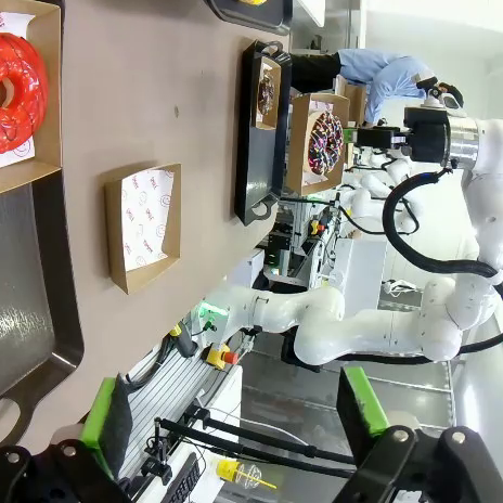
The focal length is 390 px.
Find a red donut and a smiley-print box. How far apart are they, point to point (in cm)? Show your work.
Red donut: pixel (2, 59), depth ≈ 22.0 cm
Smiley-print box: pixel (129, 280), depth ≈ 49.6 cm
Gap across the image ≈ 17.7 cm
Depth gap = 49.6 - 22.0 = 27.6 cm
Total distance = √(gap across the image² + depth gap²) = √(17.7² + 27.6²) = 32.8 cm
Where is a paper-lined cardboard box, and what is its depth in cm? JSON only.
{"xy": [306, 104], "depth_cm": 53.0}
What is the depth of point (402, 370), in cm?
430.3
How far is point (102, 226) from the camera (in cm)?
44.6
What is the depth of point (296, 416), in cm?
399.0
